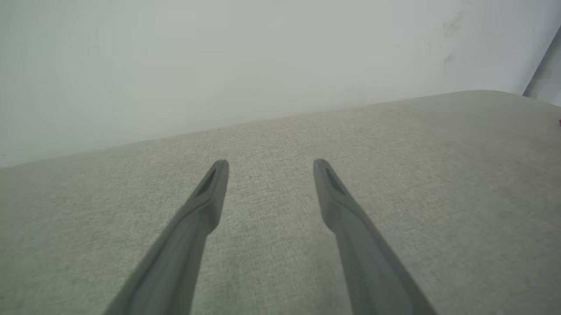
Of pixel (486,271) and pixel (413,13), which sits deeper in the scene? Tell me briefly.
Pixel (413,13) is further.
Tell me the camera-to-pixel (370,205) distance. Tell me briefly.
0.169 m or so.
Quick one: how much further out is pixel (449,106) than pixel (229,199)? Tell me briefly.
Close to 0.169 m.
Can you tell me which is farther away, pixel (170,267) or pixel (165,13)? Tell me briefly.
The more distant is pixel (165,13).
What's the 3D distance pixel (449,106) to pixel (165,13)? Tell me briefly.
Approximately 0.513 m.
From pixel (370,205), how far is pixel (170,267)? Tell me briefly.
Best guess: 0.149 m.
